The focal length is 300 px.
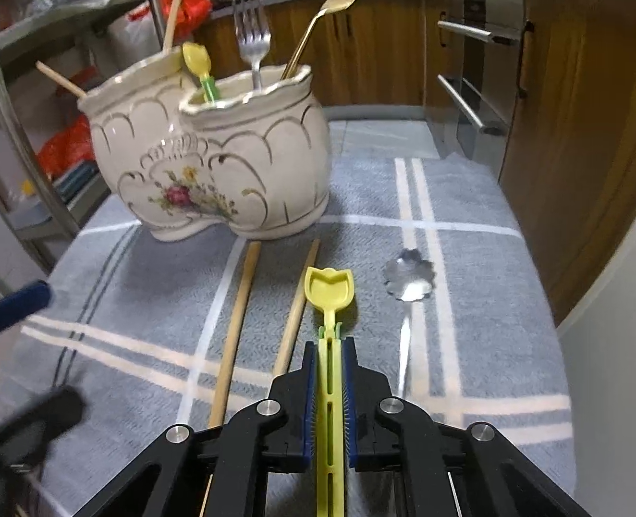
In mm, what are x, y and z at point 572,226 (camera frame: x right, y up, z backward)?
(331, 50, -280)

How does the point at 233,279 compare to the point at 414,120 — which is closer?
the point at 233,279

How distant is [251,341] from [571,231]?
15.72 inches

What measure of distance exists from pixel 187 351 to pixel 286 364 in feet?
0.193

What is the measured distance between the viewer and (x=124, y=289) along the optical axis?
0.188 meters

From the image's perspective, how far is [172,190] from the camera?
172mm

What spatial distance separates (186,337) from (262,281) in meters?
0.056

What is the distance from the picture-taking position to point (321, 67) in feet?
4.298

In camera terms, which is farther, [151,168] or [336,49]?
[336,49]

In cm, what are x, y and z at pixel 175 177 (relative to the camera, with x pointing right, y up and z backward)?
(-8.9, 5.2, -16.5)

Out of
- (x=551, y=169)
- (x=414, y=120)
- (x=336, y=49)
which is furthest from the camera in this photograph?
(x=414, y=120)

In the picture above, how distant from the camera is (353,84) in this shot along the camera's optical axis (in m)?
1.367

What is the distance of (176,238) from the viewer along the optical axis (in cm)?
21.1

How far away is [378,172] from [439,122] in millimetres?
1110

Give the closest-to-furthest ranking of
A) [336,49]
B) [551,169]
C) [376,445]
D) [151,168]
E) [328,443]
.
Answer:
[376,445], [328,443], [151,168], [551,169], [336,49]

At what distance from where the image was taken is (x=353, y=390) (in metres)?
0.085

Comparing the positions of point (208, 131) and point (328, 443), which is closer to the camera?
point (328, 443)

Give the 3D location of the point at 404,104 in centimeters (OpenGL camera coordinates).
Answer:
(45.4, 84.2, -140.2)

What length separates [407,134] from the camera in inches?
53.52

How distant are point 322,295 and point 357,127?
1520mm

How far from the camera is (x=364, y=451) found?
6.4 cm

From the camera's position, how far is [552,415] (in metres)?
0.090

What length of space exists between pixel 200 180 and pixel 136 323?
10.1 cm
